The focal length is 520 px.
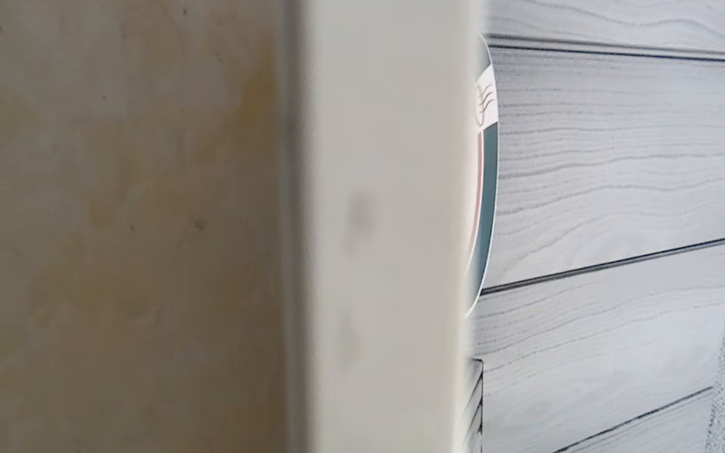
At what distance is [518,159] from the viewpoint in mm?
477

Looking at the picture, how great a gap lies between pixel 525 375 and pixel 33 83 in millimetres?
512

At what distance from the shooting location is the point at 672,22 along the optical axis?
454mm

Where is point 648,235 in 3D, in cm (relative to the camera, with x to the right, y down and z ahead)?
(26.1, 0.9, 49.6)

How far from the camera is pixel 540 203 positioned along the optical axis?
488 mm

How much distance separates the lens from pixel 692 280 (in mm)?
502

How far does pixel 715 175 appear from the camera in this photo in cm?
48.4

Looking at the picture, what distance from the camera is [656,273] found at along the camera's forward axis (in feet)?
1.649

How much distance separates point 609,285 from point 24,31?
51.3cm

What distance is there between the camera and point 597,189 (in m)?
0.485

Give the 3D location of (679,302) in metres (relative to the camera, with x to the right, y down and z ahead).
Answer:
(0.297, 0.069, 0.507)

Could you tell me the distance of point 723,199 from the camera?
0.489 metres

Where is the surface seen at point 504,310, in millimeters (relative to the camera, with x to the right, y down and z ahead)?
(136, 78, 510)

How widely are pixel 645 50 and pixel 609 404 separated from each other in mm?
313

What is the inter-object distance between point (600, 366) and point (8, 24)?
1.803 ft

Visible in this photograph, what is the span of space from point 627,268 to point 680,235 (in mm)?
53

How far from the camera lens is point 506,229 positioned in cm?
49.2
